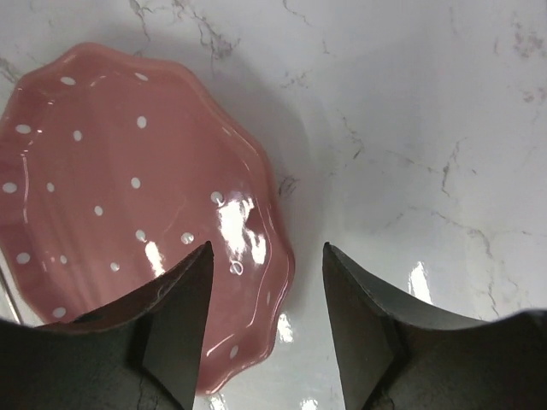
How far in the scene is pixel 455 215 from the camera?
0.475ft

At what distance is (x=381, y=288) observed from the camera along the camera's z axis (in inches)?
3.72

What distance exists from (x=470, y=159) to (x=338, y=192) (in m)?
0.056

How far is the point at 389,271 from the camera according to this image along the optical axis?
6.33 inches

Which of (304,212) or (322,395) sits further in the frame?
(322,395)

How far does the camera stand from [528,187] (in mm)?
133

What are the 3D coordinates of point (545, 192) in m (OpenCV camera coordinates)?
(0.109, -0.005, 0.132)

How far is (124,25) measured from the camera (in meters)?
0.171

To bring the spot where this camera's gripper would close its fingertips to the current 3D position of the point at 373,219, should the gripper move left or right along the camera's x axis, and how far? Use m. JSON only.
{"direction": "right", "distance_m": 0.049}

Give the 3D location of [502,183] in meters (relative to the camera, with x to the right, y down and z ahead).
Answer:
(0.095, -0.009, 0.136)

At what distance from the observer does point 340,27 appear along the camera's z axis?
0.140 m

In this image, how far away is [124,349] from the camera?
0.060 m

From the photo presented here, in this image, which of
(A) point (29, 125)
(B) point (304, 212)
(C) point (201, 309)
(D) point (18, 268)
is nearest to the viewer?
(C) point (201, 309)

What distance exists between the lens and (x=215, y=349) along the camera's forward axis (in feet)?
0.636

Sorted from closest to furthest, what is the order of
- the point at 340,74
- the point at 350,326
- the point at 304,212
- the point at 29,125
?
the point at 350,326 → the point at 340,74 → the point at 304,212 → the point at 29,125

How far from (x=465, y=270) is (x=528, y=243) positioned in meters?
0.027

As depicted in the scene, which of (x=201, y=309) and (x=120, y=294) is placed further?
(x=120, y=294)

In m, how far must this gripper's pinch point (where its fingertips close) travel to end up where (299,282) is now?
0.039

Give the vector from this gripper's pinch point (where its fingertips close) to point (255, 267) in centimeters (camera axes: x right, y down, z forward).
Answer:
(-0.6, 1.1, 2.3)

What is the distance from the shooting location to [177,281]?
0.100m

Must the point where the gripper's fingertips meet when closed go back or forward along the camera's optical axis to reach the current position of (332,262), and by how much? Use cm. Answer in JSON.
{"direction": "back", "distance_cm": 2.3}

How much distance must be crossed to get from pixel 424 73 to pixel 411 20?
0.069 feet

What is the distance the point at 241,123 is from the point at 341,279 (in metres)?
0.093

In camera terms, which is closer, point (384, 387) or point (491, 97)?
point (384, 387)

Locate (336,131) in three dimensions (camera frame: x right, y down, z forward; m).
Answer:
(0.029, -0.034, 0.151)

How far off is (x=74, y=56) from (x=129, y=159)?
0.054m

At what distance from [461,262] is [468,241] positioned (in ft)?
0.035
